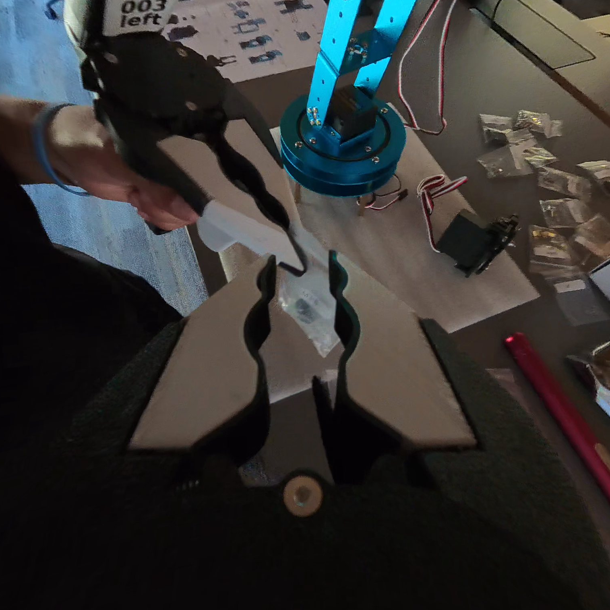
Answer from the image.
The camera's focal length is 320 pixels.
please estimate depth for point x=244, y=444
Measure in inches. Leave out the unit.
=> 2.9
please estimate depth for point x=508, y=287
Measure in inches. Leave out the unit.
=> 12.7
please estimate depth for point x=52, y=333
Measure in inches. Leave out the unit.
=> 8.4
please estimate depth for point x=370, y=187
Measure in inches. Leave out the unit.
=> 12.0
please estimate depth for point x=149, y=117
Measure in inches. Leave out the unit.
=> 6.5
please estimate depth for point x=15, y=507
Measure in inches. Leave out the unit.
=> 6.7
